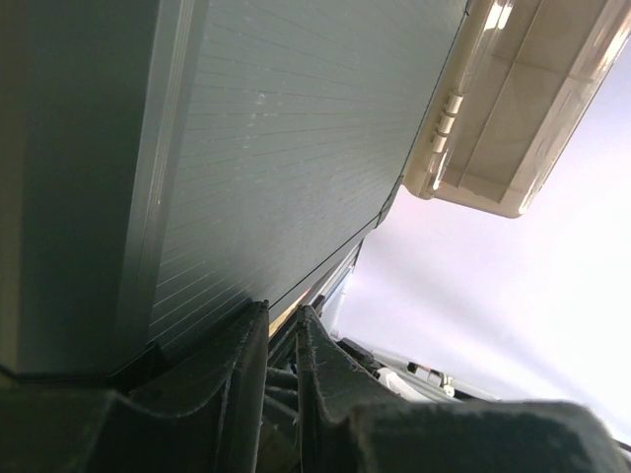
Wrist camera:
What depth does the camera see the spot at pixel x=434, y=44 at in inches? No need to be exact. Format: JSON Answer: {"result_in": 10}
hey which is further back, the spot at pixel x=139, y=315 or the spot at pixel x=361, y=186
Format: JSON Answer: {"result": "spot at pixel x=361, y=186"}
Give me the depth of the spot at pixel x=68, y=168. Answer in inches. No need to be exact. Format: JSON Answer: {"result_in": 2}
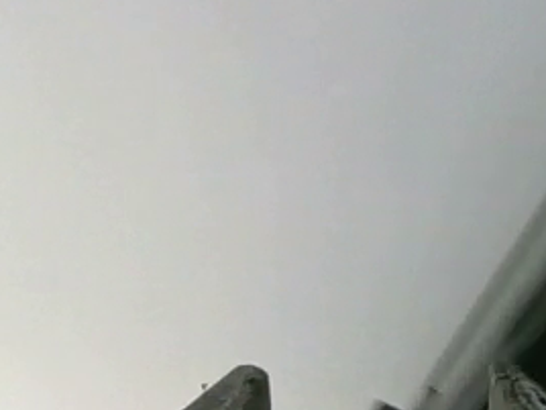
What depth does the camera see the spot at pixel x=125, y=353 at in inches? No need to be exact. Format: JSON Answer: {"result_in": 11}
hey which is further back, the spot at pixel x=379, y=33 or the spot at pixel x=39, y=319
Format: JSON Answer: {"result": "spot at pixel x=39, y=319"}
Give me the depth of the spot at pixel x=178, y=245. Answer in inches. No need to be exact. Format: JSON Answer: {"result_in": 10}
